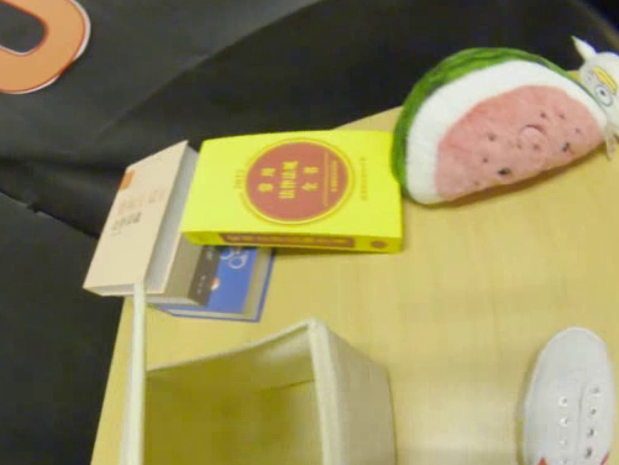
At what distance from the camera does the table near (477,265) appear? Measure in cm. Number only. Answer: 40.4
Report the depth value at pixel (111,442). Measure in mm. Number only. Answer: 467
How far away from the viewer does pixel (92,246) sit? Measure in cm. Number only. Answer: 91.7
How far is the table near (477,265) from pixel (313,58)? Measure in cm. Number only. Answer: 40.5
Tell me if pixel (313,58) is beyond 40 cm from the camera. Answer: yep
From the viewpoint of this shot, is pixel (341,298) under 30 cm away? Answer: nope
